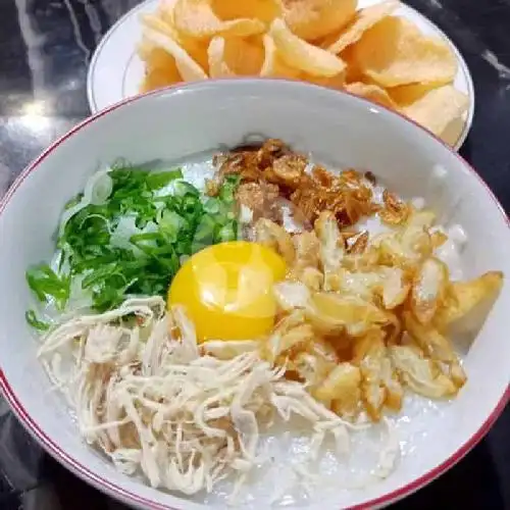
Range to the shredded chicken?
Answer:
15.7 in
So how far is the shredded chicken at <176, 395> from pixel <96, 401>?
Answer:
1.0 in
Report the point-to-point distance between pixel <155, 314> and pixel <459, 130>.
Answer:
6.6 in
